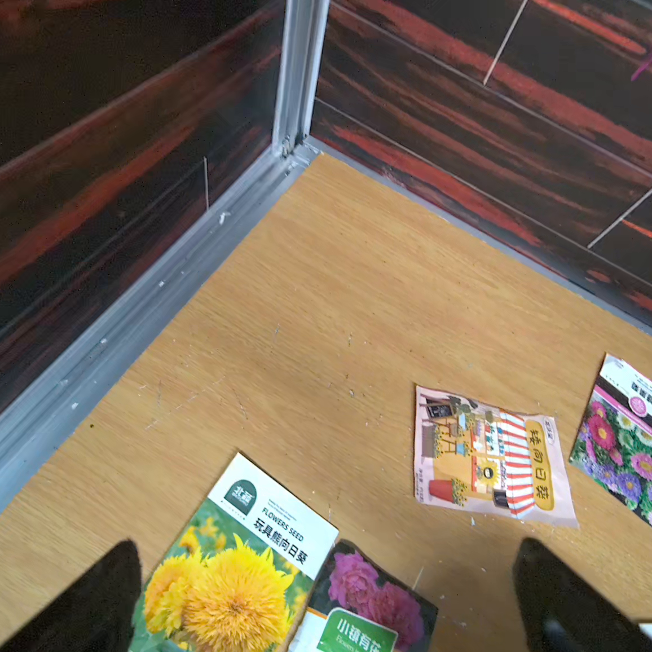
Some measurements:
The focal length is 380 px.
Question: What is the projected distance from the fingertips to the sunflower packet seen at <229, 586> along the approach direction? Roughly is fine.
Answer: 13 centimetres more.

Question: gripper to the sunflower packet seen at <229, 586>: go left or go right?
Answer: Left, no doubt.

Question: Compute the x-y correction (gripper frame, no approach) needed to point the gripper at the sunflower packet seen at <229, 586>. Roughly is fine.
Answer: Move the gripper 7 centimetres left and 22 centimetres down.

